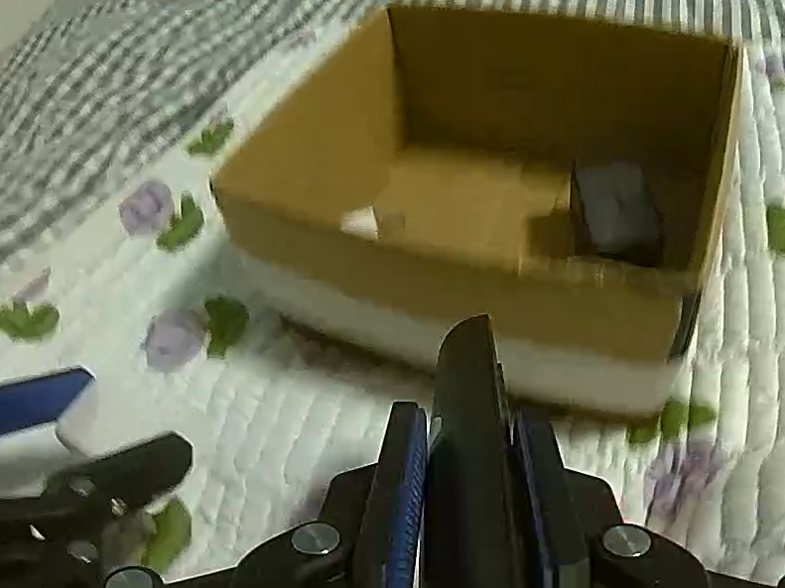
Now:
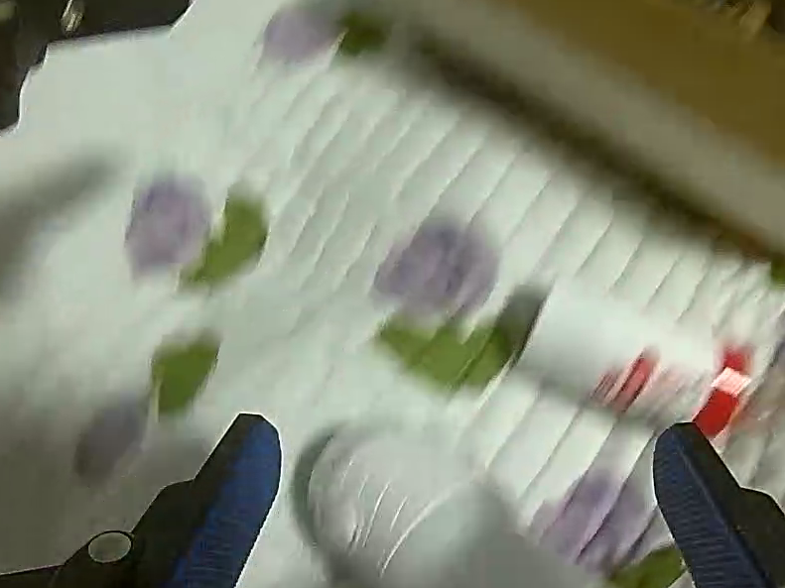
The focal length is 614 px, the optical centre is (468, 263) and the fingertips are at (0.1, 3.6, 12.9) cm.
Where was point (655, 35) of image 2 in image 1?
[454, 288]
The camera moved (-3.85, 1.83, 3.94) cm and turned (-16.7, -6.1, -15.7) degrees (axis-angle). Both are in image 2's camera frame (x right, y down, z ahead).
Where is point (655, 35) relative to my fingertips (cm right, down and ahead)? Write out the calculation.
Same point in image 1: (454, 288)
Lens distortion: too large to triangulate
Depth by eye ≈ 18.9 cm
Right of the camera ≈ 6.3 cm
Down from the camera ≈ -7.7 cm
From the fingertips = (right, down, depth) - fingertips = (6.3, -7.7, 18.9) - (0.1, 3.6, 12.9) = (6.2, -11.3, 6.0) cm
Between the fingers? no
